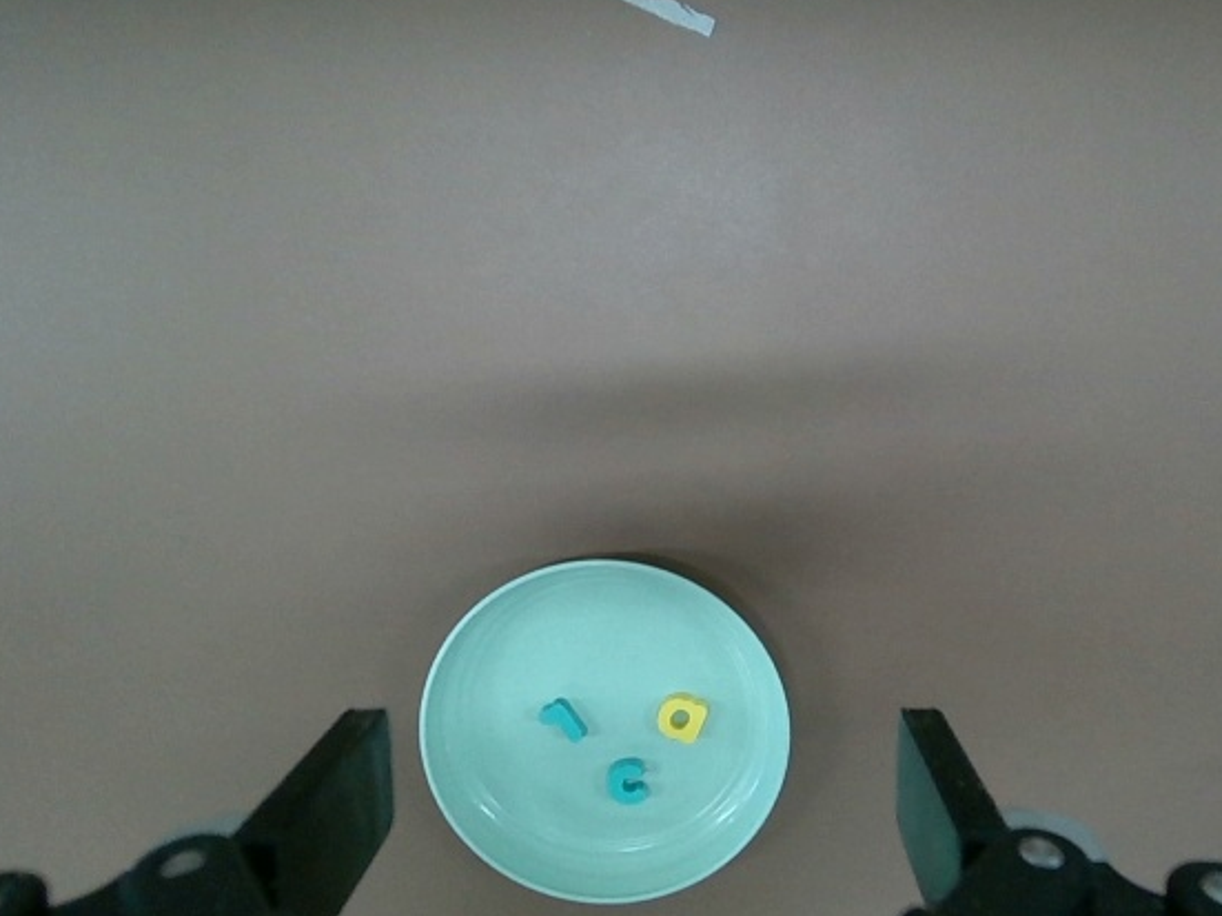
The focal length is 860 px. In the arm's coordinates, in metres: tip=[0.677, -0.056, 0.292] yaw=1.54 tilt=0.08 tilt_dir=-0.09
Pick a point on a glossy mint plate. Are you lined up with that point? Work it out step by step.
Glossy mint plate: at (608, 637)
Going straight down, the gripper lands at: (684, 425)
Error right in the image ≈ -0.043 m
Error up in the image ≈ -0.116 m
Image right, in the arm's axes = (cos(yaw), sin(yaw)) = (cos(1.54), sin(1.54)) = (0.031, 1.000)
Image up, in the arm's axes = (-sin(yaw), cos(yaw)) = (-1.000, 0.031)
Move = error right * image right + error up * image up = -0.043 * (0.031, 1.000) + (-0.116) * (-1.000, 0.031) = (0.115, -0.047) m
New position = tip + move = (0.677, -0.056) + (0.115, -0.047) = (0.792, -0.103) m
Length of the move = sqrt(0.115^2 + (-0.047)^2) = 0.124 m
Lined up (within 0.02 m)? 0.124 >= 0.02, so no
